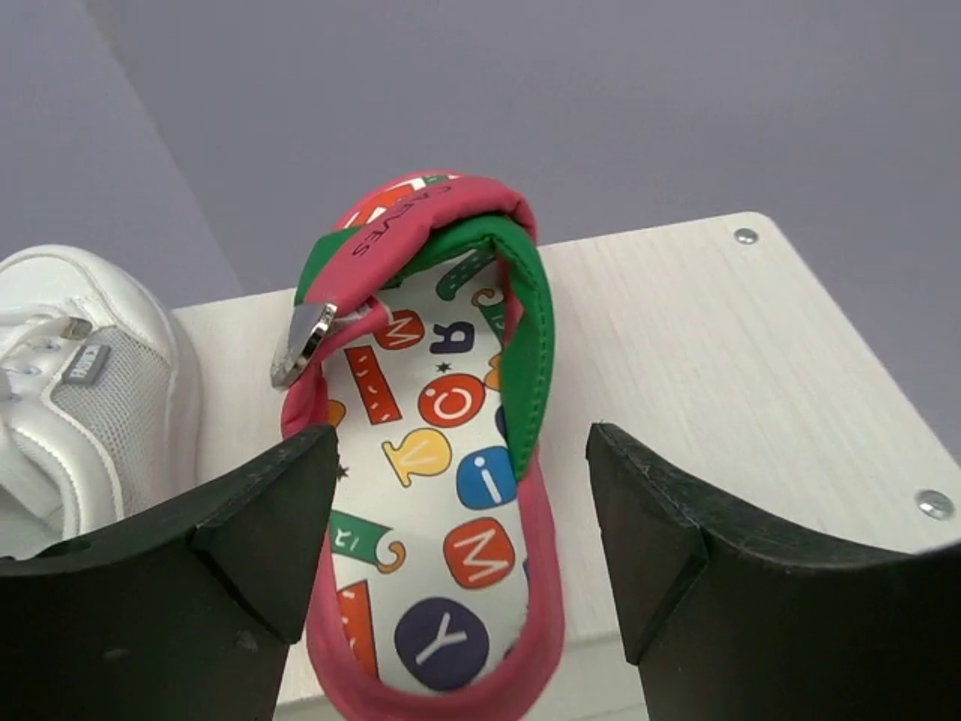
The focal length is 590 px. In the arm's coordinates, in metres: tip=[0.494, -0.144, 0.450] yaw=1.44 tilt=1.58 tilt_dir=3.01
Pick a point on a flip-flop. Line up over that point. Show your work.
Flip-flop: pixel (436, 619)
Going straight down, the gripper lands at: (470, 521)
Error right in the image ~ -0.010 m
Error up in the image ~ -0.031 m
Image right, in the arm's axes = (cos(yaw), sin(yaw)) = (cos(1.44), sin(1.44)) = (0.130, 0.991)
Image up, in the arm's axes = (-sin(yaw), cos(yaw)) = (-0.991, 0.130)
Move = error right * image right + error up * image up = -0.010 * (0.130, 0.991) + (-0.031) * (-0.991, 0.130) = (0.029, -0.014) m
New position = tip + move = (0.494, -0.144) + (0.029, -0.014) = (0.523, -0.158) m
Distance to move = sqrt(0.029**2 + (-0.014)**2) = 0.032 m
Lined up before moving (within 0.02 m)? 0.032 >= 0.02, so no
